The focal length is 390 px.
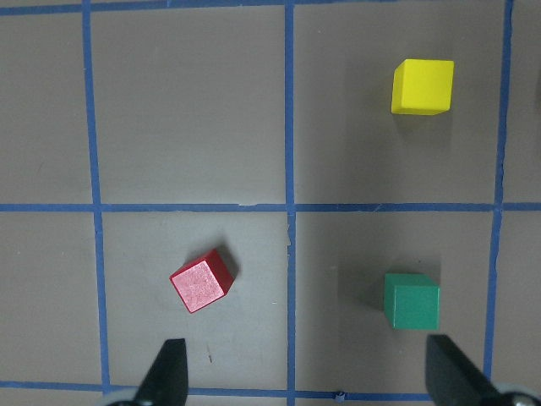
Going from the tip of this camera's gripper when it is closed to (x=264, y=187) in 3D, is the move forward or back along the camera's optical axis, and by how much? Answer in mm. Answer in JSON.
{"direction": "forward", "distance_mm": 309}

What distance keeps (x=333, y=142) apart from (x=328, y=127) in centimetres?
1.9

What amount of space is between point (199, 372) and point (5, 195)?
1.079ft

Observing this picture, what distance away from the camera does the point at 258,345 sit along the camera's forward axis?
0.492m

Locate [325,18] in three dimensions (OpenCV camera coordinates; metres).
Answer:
(0.060, -0.211, 0.443)

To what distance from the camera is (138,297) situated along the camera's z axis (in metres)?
0.494

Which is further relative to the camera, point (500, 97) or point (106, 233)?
point (106, 233)

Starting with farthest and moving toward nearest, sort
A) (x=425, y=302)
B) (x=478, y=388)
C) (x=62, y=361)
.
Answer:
(x=62, y=361)
(x=425, y=302)
(x=478, y=388)

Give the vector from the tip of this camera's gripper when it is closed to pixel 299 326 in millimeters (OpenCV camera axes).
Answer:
(21, 93, 326)

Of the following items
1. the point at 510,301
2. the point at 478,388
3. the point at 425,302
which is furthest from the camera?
the point at 510,301

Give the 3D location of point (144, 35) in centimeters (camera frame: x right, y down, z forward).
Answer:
(-15.0, -19.6, 45.6)

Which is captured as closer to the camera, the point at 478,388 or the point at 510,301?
the point at 478,388

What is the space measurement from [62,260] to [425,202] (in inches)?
17.77

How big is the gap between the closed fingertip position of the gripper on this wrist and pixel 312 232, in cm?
31.5

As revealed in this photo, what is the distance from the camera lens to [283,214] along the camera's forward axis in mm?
471

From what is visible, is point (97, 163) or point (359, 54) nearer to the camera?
point (359, 54)

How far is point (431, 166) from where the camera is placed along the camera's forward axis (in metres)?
0.455

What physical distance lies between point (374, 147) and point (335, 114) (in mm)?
59

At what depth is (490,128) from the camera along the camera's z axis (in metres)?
0.447

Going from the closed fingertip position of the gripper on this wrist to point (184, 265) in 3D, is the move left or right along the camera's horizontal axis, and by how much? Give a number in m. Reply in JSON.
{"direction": "left", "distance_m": 0.121}

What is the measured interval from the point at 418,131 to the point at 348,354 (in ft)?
0.927

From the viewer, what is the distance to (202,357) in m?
0.498

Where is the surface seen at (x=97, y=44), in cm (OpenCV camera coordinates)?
(-20.6, -18.8, 46.0)

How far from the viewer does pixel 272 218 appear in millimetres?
473

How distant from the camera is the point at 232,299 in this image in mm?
488

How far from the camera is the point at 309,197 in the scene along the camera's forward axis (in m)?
0.467

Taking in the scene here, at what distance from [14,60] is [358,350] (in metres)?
0.546
